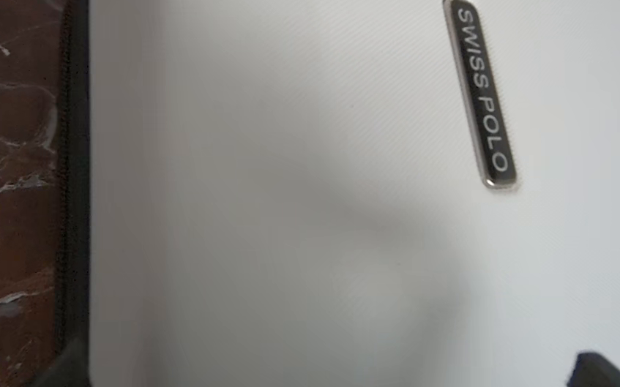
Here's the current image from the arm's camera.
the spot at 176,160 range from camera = 105 mm
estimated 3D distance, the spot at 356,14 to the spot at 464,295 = 73 mm
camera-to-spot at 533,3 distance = 173 mm
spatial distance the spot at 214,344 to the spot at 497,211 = 84 mm
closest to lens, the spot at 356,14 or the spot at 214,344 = the spot at 214,344
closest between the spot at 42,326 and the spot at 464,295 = the spot at 464,295
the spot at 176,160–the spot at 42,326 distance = 204 mm
